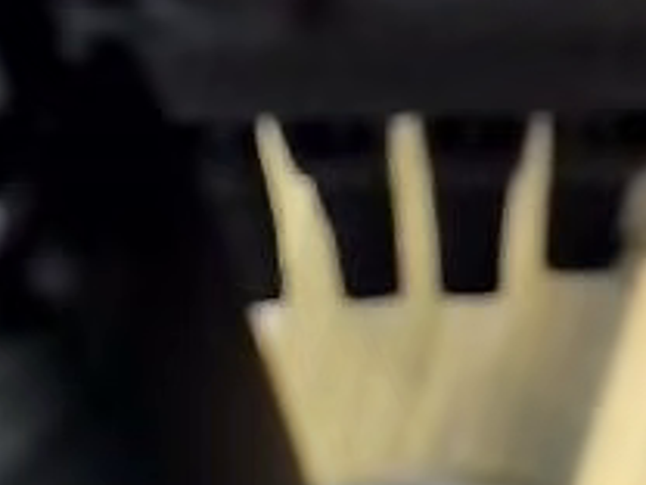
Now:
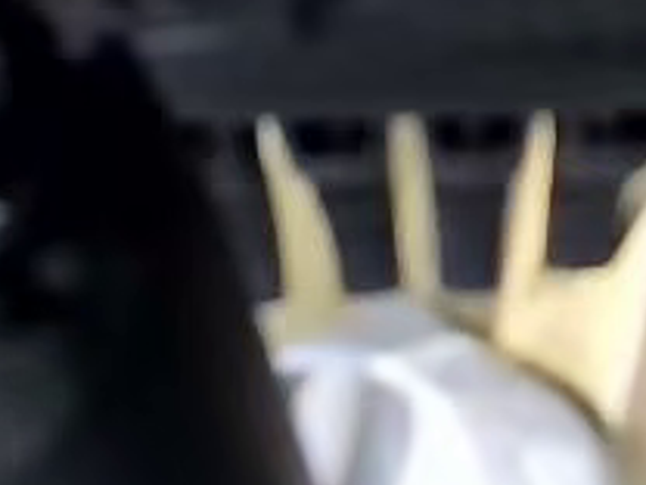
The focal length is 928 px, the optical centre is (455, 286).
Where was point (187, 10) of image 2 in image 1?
on the gripper
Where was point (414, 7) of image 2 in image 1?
on the gripper
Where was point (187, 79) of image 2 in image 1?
on the gripper
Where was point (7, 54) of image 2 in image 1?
on the gripper
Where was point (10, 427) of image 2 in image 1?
on the gripper
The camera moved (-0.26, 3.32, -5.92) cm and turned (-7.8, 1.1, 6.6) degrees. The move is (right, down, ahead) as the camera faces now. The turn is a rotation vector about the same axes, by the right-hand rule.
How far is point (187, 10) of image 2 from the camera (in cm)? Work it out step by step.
In image 1: it moves with the camera, so can't triangulate
Estimated depth ≈ 6.5 cm
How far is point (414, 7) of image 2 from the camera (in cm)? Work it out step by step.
In image 1: it moves with the camera, so can't triangulate
Estimated depth ≈ 6.5 cm
